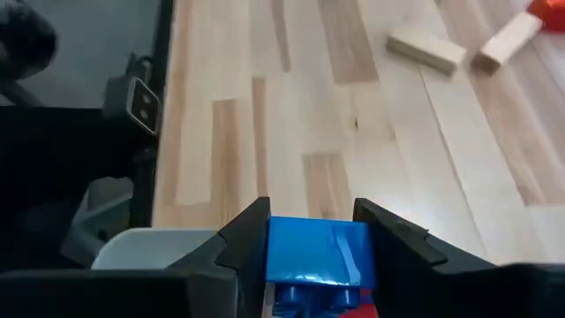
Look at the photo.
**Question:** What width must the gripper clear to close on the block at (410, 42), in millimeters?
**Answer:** 30 mm

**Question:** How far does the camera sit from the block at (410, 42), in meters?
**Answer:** 0.295 m

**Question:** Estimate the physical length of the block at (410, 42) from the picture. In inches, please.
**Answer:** 3.0 in

